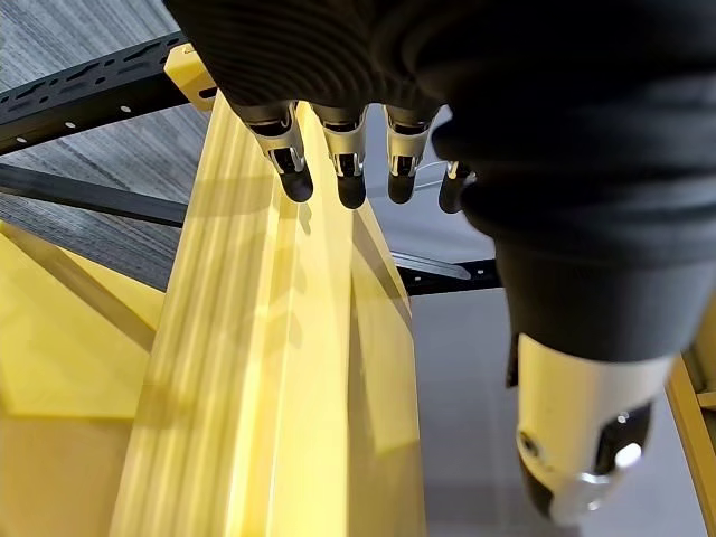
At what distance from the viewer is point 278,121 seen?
0.11 meters

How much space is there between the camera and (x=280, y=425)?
0.14m

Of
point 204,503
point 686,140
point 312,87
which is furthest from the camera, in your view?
point 204,503

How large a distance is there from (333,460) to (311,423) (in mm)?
38

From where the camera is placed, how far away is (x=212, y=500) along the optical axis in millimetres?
121

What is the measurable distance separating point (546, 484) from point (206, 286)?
0.472 ft

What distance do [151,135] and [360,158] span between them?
0.79m

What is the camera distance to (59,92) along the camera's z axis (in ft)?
0.90

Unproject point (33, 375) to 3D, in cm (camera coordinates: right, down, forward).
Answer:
(-34.6, 9.1, 36.2)

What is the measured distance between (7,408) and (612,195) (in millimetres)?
497

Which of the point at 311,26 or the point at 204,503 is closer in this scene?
the point at 311,26

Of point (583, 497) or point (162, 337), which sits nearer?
point (583, 497)

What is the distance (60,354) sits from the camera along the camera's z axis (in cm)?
39.0

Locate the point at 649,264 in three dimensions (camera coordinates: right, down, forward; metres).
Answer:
(0.038, -0.003, 0.047)

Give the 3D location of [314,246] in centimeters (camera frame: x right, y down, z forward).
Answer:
(-2.9, -2.4, 20.0)

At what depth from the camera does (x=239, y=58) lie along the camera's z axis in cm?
7.8

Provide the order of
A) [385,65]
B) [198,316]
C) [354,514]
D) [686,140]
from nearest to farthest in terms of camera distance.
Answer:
[686,140] < [385,65] < [198,316] < [354,514]

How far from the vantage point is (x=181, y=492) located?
0.409ft

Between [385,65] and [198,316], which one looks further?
[198,316]

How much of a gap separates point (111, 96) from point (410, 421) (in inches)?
16.90

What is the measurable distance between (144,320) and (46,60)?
0.48 m

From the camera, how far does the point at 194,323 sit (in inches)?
5.95

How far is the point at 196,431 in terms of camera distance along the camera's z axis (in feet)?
0.43
